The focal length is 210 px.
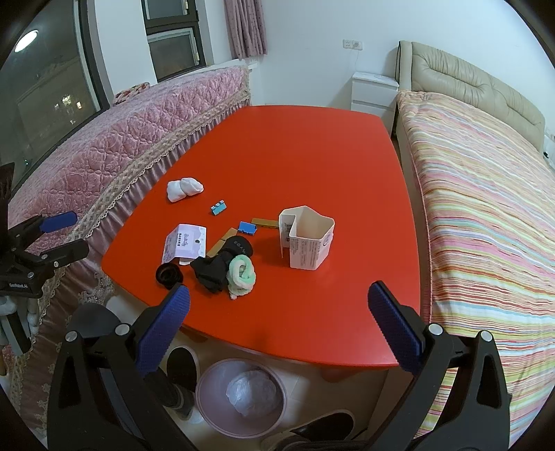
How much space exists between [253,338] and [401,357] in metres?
0.18

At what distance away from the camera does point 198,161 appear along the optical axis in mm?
477

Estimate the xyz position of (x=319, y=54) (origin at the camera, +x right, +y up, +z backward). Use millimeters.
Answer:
(372, 1505, -1420)

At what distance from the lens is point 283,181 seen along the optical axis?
0.39 meters

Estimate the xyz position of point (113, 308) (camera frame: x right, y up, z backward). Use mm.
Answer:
(-453, -231, -425)

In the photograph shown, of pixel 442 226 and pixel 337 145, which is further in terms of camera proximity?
pixel 337 145

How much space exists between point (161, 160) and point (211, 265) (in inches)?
15.81

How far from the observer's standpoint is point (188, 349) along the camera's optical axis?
593 mm

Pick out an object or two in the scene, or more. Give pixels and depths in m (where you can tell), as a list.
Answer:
- pink bin [241, 396]: 0.474 m
- lilac printed packet [186, 244]: 0.291 m
- striped bed [486, 215]
- white open carton [307, 241]: 0.225 m
- green sock roll [242, 274]: 0.239 m
- red table [312, 146]: 0.475 m

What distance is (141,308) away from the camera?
0.54m

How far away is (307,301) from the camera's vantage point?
24.0 cm

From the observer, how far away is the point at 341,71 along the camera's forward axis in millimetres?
1468

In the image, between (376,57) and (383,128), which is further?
(376,57)

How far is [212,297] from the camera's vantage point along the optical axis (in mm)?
251

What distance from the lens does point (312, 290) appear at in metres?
0.25

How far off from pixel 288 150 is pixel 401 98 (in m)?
1.18

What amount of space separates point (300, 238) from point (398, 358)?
0.537 ft
